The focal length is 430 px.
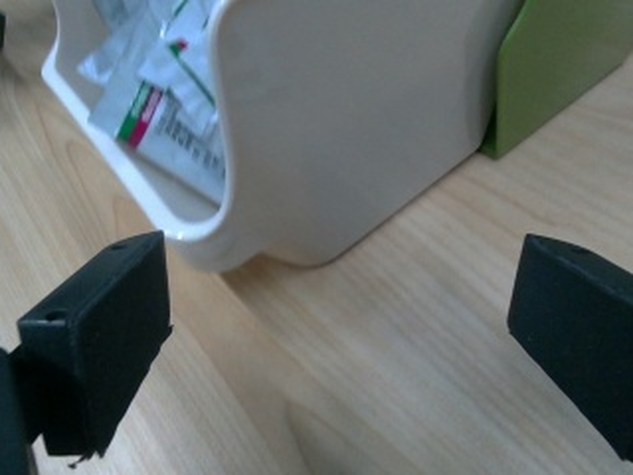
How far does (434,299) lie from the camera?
0.532 feet

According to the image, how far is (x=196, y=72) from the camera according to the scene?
13.9cm

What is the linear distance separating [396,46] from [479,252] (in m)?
0.093

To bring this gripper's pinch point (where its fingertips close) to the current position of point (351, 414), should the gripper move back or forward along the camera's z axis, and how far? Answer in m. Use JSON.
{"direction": "forward", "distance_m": 0.025}

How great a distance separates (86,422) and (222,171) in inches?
4.20

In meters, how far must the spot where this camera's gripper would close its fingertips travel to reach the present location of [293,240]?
0.032

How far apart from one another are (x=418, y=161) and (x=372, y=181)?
0.026 metres

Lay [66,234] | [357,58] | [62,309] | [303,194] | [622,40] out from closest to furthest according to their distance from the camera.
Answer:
[62,309] < [357,58] < [303,194] < [66,234] < [622,40]

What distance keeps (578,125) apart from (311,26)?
0.599 feet

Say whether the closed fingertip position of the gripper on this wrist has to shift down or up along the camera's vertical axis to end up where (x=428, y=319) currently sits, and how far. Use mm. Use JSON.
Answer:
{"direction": "down", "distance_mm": 21}

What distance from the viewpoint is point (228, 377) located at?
0.481 ft

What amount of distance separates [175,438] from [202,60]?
0.124 meters

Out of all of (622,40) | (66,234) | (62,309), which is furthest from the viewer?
(622,40)

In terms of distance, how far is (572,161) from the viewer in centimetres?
20.4

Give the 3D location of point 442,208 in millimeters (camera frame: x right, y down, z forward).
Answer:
(54, -12, 189)

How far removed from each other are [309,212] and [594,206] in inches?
5.12

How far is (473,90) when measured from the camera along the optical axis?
163 millimetres

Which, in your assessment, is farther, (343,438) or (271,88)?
(343,438)

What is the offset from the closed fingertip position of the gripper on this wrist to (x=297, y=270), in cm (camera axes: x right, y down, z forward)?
(-1.1, 0.5, 6.0)

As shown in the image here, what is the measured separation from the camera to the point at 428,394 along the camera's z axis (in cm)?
14.1

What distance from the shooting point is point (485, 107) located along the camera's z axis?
0.586ft

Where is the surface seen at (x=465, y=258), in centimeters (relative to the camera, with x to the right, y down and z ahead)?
(5.9, 0.8, 17.3)

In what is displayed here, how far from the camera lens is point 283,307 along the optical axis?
0.162 metres

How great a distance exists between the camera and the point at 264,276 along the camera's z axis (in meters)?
0.171

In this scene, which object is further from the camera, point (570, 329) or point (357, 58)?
point (357, 58)

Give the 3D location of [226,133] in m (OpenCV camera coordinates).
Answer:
(-0.020, -0.023, 0.094)

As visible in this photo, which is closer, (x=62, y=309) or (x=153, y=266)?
(x=62, y=309)
